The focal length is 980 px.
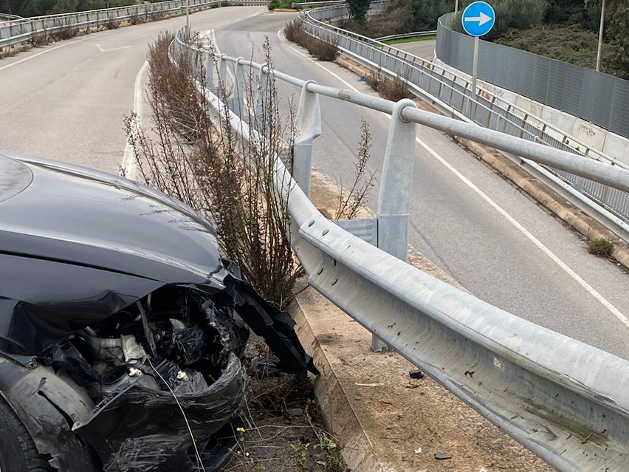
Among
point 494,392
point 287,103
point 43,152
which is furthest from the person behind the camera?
point 43,152

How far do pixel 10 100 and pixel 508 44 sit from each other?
6009 cm

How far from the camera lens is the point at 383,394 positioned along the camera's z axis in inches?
165

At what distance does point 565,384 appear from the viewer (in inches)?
102

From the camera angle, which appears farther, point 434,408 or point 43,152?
point 43,152

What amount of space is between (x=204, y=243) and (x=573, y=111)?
3328cm

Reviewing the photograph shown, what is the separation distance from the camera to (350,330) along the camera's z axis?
5.09 metres

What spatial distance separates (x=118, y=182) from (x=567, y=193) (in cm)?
1404

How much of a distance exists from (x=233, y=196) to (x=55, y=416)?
2.53 m

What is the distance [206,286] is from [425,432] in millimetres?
1033

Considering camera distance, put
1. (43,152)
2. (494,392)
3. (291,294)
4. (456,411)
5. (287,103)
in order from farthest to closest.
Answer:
(43,152) > (287,103) > (291,294) > (456,411) > (494,392)

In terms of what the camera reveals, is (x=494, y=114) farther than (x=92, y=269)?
Yes

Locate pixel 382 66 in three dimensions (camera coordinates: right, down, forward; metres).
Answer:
(2.57, -6.51, 37.88)

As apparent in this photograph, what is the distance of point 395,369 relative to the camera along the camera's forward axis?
177 inches

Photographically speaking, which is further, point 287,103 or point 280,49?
point 280,49

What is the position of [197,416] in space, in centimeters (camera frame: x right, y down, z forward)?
(-41, 64, 343)

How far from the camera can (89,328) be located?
330 cm

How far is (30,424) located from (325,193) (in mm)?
6057

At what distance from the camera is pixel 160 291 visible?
3.63 metres

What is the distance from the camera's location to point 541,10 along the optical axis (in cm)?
7852

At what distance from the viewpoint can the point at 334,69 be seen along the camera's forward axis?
44.5 m

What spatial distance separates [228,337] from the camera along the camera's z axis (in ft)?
12.3

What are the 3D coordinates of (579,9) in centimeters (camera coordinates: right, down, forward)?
(2059, -1762, 7758)
